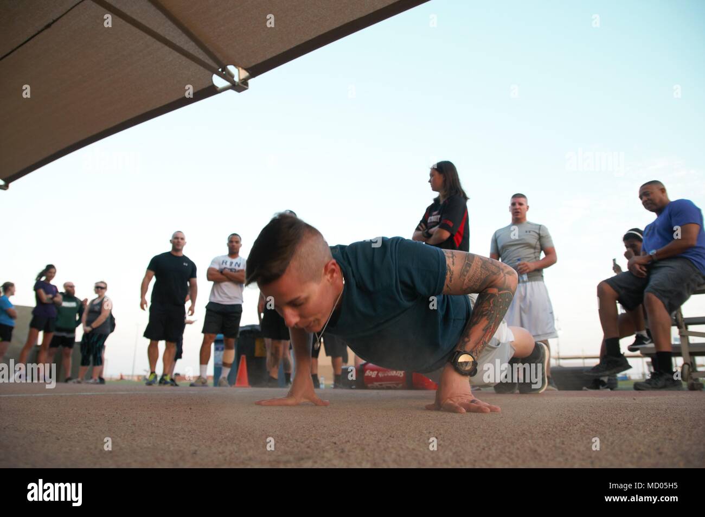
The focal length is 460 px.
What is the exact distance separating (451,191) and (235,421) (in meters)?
2.56

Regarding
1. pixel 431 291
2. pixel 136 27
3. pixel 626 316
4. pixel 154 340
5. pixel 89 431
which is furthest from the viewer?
pixel 154 340

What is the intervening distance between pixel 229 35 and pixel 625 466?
364 cm

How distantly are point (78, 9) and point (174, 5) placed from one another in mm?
721

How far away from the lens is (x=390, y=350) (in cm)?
223

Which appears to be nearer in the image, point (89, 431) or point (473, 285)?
point (89, 431)

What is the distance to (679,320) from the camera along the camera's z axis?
14.3 feet

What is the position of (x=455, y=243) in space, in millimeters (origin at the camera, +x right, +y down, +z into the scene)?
(747, -110, 3326)

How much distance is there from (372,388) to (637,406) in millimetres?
4557

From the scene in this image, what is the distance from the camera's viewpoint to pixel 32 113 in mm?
4387

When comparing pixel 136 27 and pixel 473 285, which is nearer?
pixel 473 285

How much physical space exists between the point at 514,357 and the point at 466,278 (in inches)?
55.0

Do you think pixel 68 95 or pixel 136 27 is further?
pixel 68 95

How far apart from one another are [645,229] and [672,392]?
5.66ft

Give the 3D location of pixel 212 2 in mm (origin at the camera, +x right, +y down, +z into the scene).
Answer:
(-1002, -1832, 3281)

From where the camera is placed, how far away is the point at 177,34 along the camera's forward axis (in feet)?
11.6

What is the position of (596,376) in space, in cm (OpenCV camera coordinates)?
(237, 114, 443)

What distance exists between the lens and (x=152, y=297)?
20.4 ft

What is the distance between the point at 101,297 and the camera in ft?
25.9

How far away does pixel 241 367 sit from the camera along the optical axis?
7.36 m

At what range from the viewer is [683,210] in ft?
13.3

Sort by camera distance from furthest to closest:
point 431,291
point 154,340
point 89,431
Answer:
point 154,340
point 431,291
point 89,431
